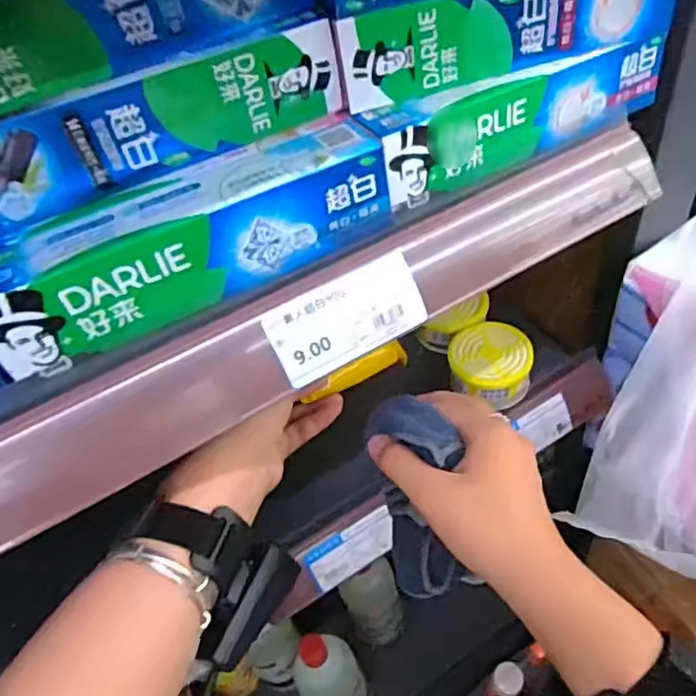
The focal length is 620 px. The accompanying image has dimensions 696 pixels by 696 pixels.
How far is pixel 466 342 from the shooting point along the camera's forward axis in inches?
19.96

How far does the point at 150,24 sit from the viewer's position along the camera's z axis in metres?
0.26

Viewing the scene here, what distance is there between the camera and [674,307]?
406mm

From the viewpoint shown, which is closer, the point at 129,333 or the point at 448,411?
the point at 129,333

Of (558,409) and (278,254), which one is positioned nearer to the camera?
(278,254)

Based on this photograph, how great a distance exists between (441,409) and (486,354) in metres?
0.15

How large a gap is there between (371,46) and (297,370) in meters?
0.16

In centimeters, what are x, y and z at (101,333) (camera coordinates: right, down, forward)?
(-10.7, -0.6, 28.0)

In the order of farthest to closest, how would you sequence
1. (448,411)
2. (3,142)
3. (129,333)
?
1. (448,411)
2. (129,333)
3. (3,142)

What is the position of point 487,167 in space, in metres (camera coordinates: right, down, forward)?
(0.076, -0.098, 0.331)

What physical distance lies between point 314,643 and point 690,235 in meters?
0.50

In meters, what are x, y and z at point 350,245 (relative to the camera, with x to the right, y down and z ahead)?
(0.002, -0.051, 0.311)

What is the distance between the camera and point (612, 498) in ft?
1.20

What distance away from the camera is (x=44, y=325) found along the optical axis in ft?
0.88

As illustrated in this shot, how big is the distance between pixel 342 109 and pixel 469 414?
0.18 meters

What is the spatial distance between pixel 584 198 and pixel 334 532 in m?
0.29

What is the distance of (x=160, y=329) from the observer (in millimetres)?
293

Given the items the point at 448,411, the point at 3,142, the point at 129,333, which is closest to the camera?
the point at 3,142

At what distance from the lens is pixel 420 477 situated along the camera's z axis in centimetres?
32.7

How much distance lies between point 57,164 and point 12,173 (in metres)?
0.02

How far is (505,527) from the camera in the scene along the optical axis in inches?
11.67

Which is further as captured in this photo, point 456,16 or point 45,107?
point 456,16

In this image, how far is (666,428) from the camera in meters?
0.37
